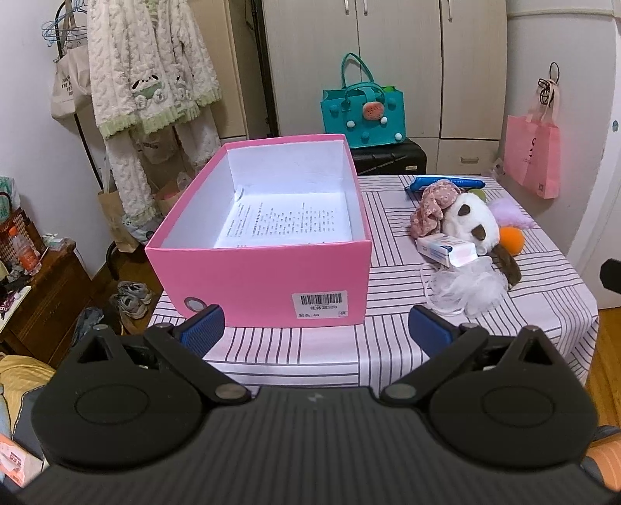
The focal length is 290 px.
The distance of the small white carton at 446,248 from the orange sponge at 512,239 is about 5 in.
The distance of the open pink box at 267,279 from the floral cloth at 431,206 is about 9 in.
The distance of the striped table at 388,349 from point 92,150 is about 61 in.
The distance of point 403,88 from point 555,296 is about 41 in.
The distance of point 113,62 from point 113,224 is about 34 in.
